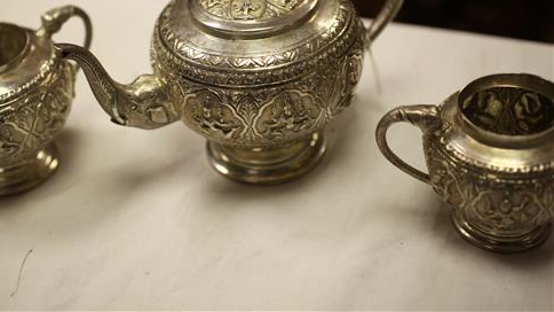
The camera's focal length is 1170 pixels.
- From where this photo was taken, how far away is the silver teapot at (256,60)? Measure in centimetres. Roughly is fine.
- ~77cm.
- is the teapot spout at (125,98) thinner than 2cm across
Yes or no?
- No.
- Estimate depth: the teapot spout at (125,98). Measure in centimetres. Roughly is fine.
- ~82cm.
